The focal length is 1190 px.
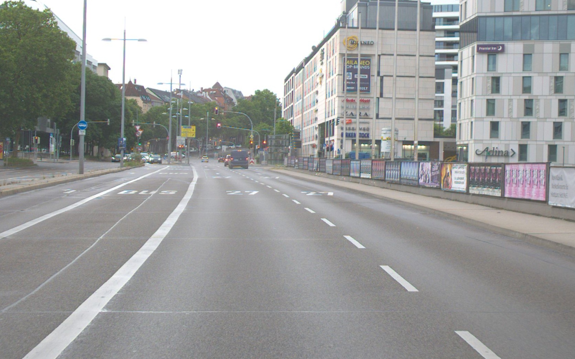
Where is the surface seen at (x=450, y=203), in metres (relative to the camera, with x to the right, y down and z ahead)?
(4.54, 0.66, 33.15)

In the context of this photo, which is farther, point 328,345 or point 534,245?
point 534,245

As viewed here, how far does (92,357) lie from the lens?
896 centimetres

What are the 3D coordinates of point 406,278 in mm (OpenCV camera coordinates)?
(1453, 1207, 14572)

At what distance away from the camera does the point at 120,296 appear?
12.7 m

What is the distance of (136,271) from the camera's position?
1508 centimetres

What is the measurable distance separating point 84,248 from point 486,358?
34.8ft

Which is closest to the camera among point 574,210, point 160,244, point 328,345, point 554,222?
point 328,345

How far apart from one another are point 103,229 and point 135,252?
525cm

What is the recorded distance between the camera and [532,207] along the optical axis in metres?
29.6

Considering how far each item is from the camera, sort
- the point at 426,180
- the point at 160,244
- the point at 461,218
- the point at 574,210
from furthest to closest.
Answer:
the point at 426,180 > the point at 461,218 > the point at 574,210 > the point at 160,244

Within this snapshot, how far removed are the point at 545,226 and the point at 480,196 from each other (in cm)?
1206

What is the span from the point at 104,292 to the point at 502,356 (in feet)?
17.6

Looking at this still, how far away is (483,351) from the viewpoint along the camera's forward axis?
9.26 metres

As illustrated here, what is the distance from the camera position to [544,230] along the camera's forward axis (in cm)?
2204

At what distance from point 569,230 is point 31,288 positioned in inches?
458

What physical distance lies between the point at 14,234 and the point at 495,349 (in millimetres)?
13589

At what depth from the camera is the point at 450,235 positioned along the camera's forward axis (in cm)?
2190

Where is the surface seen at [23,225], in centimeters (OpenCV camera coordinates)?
(-535, 93, 2411)

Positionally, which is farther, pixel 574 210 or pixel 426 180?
pixel 426 180

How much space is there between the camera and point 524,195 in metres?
30.0

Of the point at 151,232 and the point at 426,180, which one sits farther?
the point at 426,180

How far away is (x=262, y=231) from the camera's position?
22.4 metres
